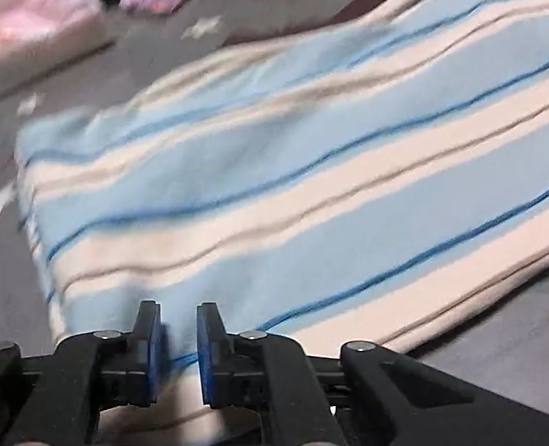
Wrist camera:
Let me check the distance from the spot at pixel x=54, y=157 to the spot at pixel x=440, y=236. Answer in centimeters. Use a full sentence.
The Euclidean distance from the spot at pixel x=54, y=157 to the spot at pixel x=440, y=236 measures 17.8 centimeters.

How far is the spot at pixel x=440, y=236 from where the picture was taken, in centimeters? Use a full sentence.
The spot at pixel x=440, y=236 lies at roughly 18.4 centimeters from the camera.

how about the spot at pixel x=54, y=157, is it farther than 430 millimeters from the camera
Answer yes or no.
no

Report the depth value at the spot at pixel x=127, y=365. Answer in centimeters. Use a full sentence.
From where the picture was taken, the spot at pixel x=127, y=365 is about 10.0 centimeters away.

